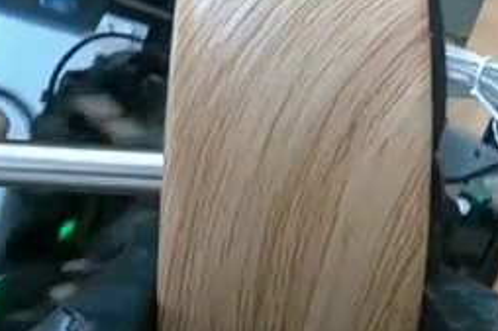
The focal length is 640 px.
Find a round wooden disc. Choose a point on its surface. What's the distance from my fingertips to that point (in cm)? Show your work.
Where the fingertips would meet: pixel (267, 252), depth ≈ 10.9 cm
Round wooden disc: pixel (300, 104), depth ≈ 7.7 cm
Forward = object depth − fingertip depth = 7.7 − 10.9 = -3.2 cm
Right of the fingertips ≈ 0.1 cm
Down from the fingertips ≈ -2.3 cm
Straight-line distance = √(forward² + right² + down²) = √((-3.2)² + 0.1² + (-2.3)²) = 3.9 cm
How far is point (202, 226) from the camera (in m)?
0.08
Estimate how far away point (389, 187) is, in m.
0.07
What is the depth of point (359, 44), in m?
0.08
